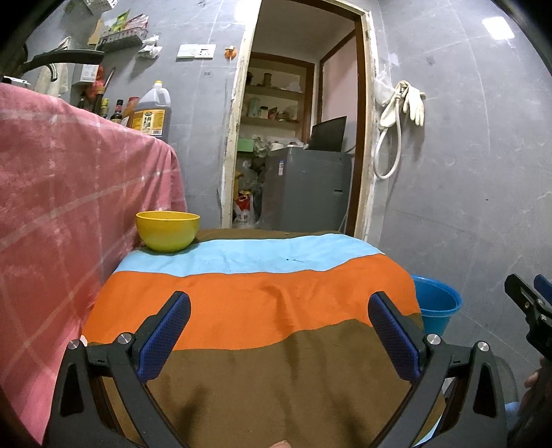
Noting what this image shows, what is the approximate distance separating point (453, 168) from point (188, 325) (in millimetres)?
988

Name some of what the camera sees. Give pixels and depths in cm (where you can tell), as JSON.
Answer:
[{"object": "yellow bowl", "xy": [168, 230], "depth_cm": 34.4}, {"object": "open doorway", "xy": [297, 144]}, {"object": "pink checked cloth", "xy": [69, 193]}, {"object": "tablecloth", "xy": [262, 303], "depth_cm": 24.5}, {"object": "oil jug", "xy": [152, 112], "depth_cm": 52.0}]

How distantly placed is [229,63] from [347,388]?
1086 millimetres

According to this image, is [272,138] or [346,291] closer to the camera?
[346,291]

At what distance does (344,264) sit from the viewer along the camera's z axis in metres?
0.375

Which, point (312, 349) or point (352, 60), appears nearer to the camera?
point (312, 349)

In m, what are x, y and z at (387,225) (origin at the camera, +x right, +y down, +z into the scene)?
(0.608, -0.037, 1.050)

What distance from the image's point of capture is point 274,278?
0.307 metres

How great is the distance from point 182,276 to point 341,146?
1400mm

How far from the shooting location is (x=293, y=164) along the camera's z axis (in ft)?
4.170

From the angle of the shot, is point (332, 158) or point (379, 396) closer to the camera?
point (379, 396)

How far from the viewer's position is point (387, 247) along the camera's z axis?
104.2 centimetres

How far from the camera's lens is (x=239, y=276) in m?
0.312

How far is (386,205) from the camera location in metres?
1.053

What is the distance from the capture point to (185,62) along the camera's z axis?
25.44 inches

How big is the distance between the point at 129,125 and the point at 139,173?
0.355m

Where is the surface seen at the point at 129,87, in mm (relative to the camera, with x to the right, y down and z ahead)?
(-670, -658, 604)

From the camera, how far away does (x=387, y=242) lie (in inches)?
41.25
